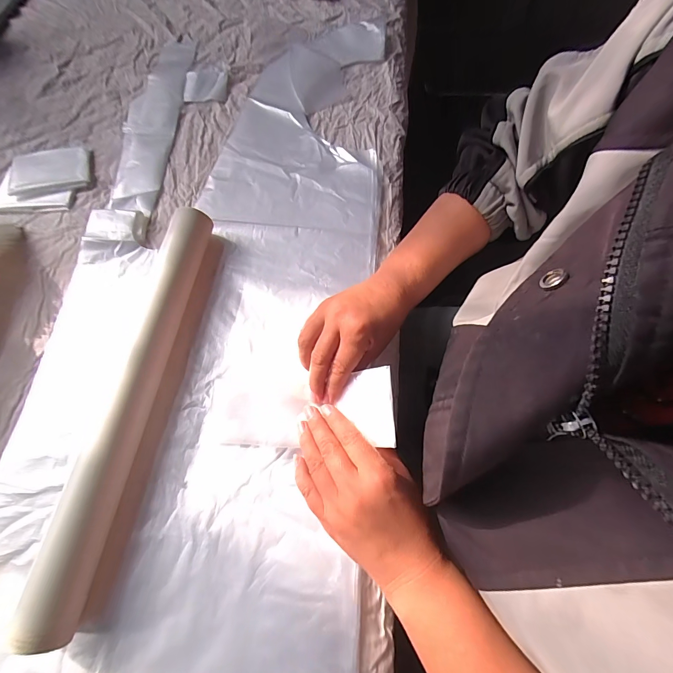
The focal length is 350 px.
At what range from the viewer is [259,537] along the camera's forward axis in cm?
27.8

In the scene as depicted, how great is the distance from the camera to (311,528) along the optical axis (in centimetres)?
28.1

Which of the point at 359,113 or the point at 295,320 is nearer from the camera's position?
the point at 295,320

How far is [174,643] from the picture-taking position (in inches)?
9.95

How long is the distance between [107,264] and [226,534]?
11.57 inches

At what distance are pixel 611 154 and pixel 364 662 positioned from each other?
1.202 ft

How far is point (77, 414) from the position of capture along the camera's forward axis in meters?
0.31

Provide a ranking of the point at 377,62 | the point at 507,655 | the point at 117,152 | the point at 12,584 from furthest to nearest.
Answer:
the point at 377,62
the point at 117,152
the point at 12,584
the point at 507,655

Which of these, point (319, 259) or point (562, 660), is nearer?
point (562, 660)

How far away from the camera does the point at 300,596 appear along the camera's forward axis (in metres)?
0.26

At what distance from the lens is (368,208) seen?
399 millimetres

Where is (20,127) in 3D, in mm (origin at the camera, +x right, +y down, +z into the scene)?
(-402, -267, 440)

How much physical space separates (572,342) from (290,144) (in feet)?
1.38

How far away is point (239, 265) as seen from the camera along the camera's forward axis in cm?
37.3

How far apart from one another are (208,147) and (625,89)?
41.5cm

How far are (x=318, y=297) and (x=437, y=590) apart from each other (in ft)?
0.86

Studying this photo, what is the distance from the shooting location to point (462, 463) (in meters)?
0.16

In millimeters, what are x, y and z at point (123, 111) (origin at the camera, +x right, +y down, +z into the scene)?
(-277, -293, 451)

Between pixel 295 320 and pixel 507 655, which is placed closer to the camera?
pixel 507 655

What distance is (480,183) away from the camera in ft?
1.04

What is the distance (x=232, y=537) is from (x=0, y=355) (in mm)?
281

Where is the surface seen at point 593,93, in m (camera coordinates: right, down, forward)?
(0.169, -0.160, 0.228)

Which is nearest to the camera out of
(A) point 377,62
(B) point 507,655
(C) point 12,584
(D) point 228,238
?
(B) point 507,655
